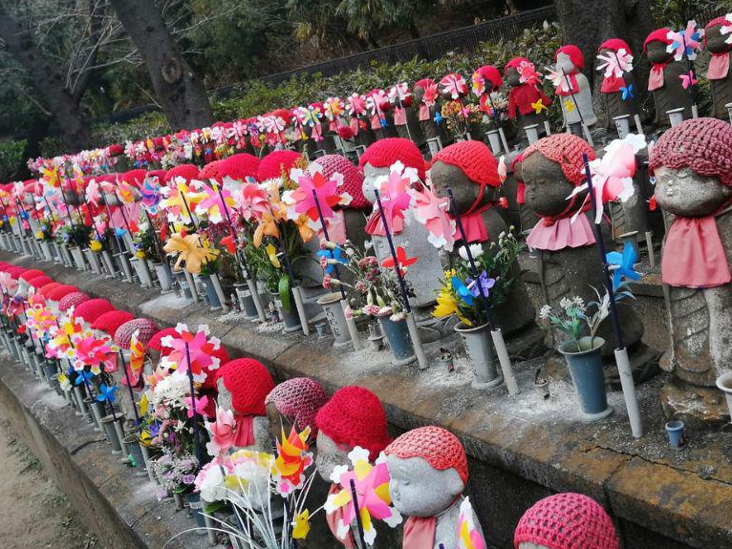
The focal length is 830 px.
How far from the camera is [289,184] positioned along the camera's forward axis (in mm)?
4829

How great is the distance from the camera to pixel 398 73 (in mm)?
12837

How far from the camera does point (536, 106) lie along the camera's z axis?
7091mm

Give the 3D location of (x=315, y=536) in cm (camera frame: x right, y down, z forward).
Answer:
(-20, 107, 342)

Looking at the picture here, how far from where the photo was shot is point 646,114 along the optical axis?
6.80m

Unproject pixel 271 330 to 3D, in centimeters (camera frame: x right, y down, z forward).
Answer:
(-60, 36, 543)

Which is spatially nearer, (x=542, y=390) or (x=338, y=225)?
(x=542, y=390)

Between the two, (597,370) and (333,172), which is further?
(333,172)

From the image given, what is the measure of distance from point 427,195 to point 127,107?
1105 inches

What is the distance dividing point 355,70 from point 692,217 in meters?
14.8

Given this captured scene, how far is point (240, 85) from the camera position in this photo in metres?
23.0

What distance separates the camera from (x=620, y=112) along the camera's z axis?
258 inches

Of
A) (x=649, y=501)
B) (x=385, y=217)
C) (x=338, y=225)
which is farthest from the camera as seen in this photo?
(x=338, y=225)

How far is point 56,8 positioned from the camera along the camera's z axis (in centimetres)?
1986

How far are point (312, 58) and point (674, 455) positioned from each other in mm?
23240

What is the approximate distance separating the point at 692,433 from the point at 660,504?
0.36 m

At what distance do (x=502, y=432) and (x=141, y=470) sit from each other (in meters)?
2.86

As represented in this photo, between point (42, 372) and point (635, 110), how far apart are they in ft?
18.4

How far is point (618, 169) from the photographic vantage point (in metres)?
2.42

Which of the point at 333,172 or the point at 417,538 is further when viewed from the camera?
the point at 333,172

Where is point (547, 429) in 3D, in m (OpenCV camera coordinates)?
(0.64, 0.55, 2.89)

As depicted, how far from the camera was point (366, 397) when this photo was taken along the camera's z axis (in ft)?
9.67

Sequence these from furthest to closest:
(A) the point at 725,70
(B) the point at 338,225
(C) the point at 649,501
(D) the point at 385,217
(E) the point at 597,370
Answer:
(A) the point at 725,70, (B) the point at 338,225, (D) the point at 385,217, (E) the point at 597,370, (C) the point at 649,501
